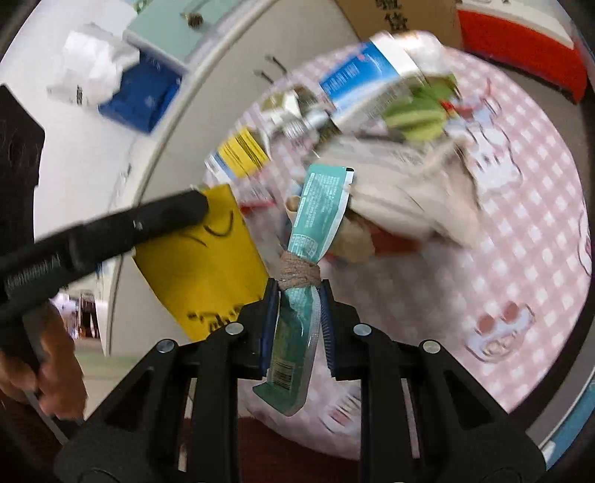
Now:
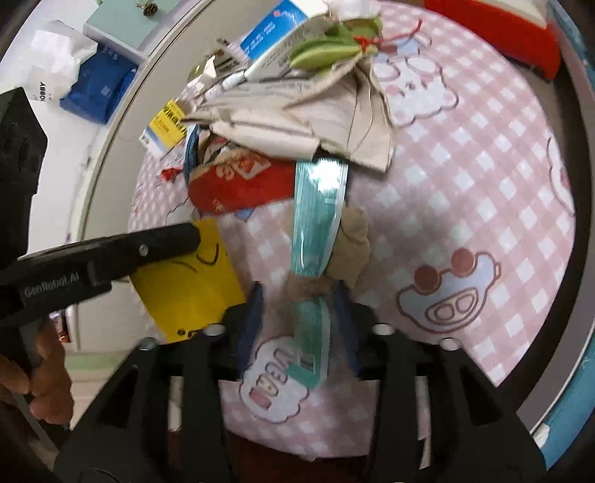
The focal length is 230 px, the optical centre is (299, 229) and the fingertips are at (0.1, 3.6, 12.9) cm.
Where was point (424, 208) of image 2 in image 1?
[490, 271]
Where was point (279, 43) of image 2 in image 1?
[372, 96]
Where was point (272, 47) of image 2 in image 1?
[363, 100]
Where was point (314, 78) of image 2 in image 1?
[410, 145]
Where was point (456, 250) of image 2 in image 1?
[507, 303]
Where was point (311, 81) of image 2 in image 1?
[410, 150]
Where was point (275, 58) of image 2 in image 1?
[364, 109]
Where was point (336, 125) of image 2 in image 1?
[442, 206]
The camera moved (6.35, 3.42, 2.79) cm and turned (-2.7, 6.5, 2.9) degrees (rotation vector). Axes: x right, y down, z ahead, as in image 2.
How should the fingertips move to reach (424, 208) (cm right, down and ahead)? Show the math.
In image 1: (490, 271)
Lens distortion: too large to triangulate
Depth by eye ≈ 13.0 cm
Right of the camera ≈ 7.9 cm
Down from the camera ≈ -1.3 cm
From the fingertips = (right, down, depth) - fingertips = (7.9, -1.3, 13.0) - (0.1, 3.6, 12.9) = (7.8, -4.9, 0.1) cm
Between the fingers? no
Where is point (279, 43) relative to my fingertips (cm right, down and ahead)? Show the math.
In image 1: (372, 96)
Lens distortion: too large to triangulate
Depth by eye ≈ 16.9 cm
Right of the camera ≈ -1.9 cm
Down from the camera ≈ -18.2 cm
From the fingertips = (right, down, depth) - fingertips = (-1.9, -18.2, 16.9) - (0.1, 3.6, 12.9) = (-2.0, -21.8, 4.0) cm
Between the fingers? no
